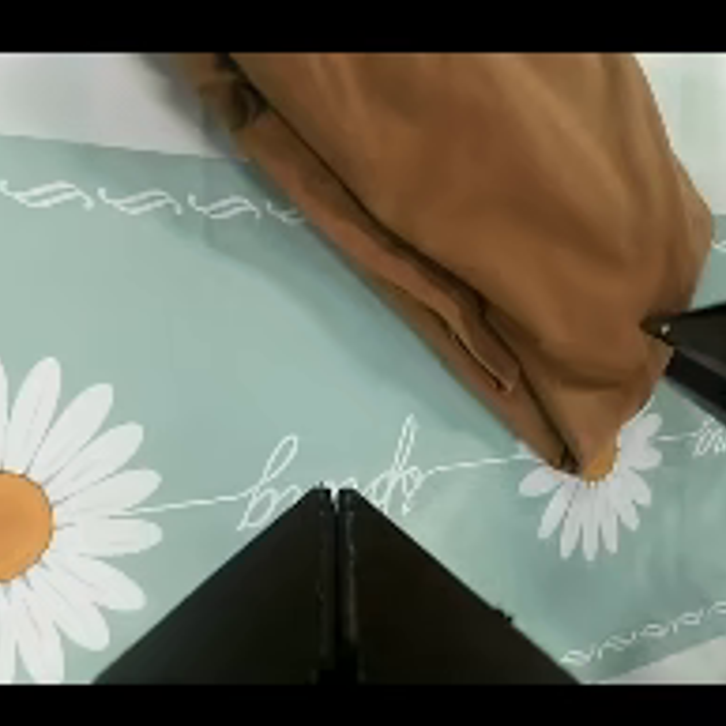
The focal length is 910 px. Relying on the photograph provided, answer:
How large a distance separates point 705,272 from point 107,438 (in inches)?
15.07

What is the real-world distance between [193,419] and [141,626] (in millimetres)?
80

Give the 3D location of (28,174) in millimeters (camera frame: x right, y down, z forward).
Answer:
(-114, -64, 308)

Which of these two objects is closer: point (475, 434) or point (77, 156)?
point (77, 156)

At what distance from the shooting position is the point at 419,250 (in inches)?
15.13

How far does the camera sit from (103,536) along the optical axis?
325 mm

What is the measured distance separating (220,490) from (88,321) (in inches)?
3.30

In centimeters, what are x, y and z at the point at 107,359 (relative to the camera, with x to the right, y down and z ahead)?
(-9.2, -0.1, 32.5)

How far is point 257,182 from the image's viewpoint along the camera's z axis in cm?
36.1

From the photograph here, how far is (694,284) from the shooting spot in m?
0.457

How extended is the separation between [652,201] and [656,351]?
0.241ft

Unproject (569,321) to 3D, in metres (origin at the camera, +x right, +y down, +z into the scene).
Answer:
(0.093, -0.019, 0.409)

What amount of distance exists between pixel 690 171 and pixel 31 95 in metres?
0.381

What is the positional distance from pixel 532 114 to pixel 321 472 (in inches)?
6.77

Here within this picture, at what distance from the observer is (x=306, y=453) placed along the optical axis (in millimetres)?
378

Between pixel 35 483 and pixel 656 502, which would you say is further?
pixel 656 502

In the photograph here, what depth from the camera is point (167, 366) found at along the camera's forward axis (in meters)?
0.339

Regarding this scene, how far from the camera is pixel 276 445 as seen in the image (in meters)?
0.369

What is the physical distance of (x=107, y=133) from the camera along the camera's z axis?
1.062 ft

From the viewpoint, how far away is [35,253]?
309mm

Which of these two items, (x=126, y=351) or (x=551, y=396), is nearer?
(x=126, y=351)
